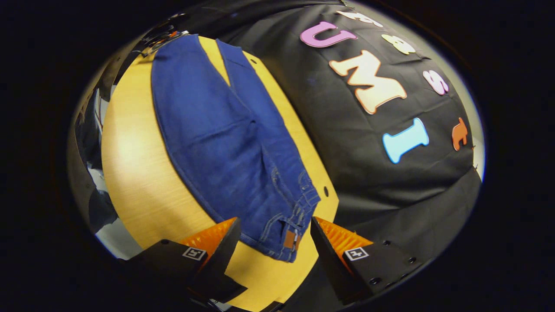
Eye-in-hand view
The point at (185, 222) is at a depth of 131 mm.
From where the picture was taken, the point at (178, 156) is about 158 mm away.
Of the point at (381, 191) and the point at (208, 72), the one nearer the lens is the point at (208, 72).
